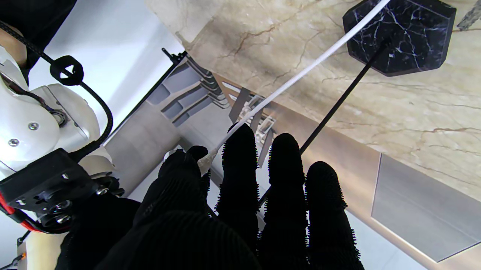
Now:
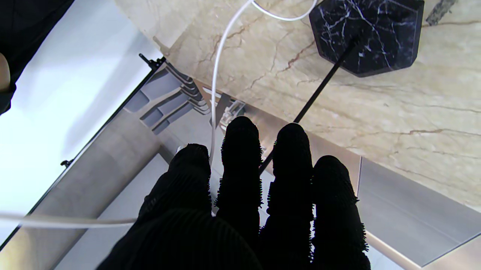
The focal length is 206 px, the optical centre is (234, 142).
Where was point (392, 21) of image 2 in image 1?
[425, 26]
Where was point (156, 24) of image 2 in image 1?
[182, 20]
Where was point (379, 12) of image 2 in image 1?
[413, 17]
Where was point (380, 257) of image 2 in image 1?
[395, 251]
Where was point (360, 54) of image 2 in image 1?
[390, 55]
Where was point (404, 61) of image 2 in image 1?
[433, 63]
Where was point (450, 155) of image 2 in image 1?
[473, 153]
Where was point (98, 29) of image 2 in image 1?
[121, 23]
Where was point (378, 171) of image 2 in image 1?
[397, 168]
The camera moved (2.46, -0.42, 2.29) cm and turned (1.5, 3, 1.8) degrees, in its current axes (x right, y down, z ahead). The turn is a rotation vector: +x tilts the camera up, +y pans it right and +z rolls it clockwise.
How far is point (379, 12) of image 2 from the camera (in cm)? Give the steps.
Match in image 1: (413, 17)
Lens distortion: small
Without the rotation = (413, 17) rotated by (-1.5, -3, -1.8) degrees = (389, 24)
Parallax in y = 24 - 12 = 12 px
Pixels from centre = 24 - 142 = -118 px
Depth = (focal length * move down - pixels from centre * move ahead) / parallax = (206 * (-0.42) - (-118) * 2.29) / 12 = (-86.52 - (-270.22)) / 12 = 183.7 / 12 = 15.3 cm
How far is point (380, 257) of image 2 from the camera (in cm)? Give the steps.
Match in image 1: (395, 251)
Lens distortion: small
Without the rotation = (395, 251) rotated by (-1.5, -3, -1.8) degrees = (384, 249)
Parallax in y = 249 - 257 = -8 px, too small to triangulate
Depth by eye ~ 37.6 cm
